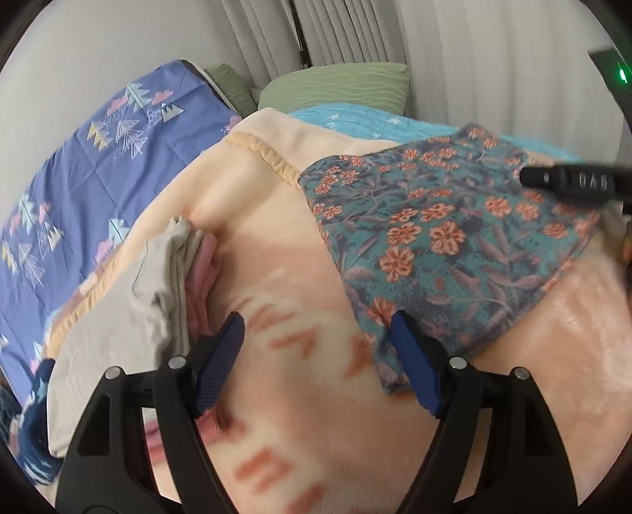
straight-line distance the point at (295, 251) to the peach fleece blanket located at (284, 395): 5.8 inches
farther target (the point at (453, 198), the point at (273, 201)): the point at (273, 201)
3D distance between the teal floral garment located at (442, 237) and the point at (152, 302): 7.3 inches
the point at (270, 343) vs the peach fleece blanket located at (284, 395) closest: the peach fleece blanket located at (284, 395)
